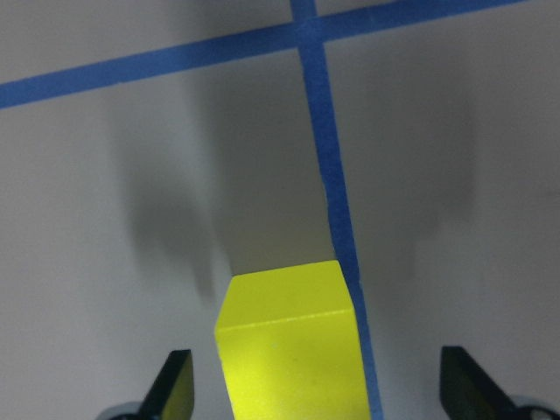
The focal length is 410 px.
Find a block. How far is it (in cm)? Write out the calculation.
Pixel: (289, 341)
Opposite edges: (220, 358), (358, 338)
Span in the image = sqrt((358 - 220)**2 + (358 - 338)**2) = 139 px
Physical span ~ 4.9 cm
Depth = focal length * physical span / span in the image = 410 * 4.9 / 139 = 14.5 cm
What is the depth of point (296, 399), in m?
0.145
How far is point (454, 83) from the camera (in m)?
0.167
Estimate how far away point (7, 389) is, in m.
0.202
